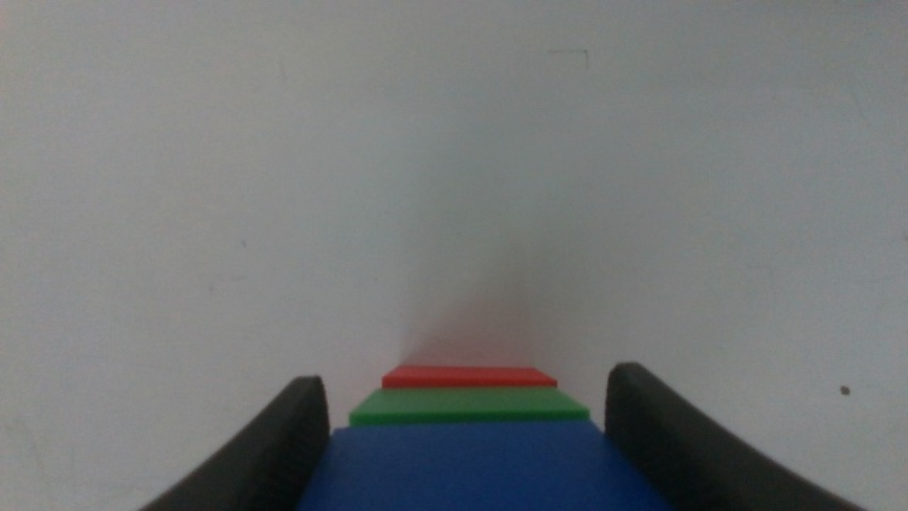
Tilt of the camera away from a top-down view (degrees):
7
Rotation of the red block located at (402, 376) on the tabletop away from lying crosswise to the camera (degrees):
0
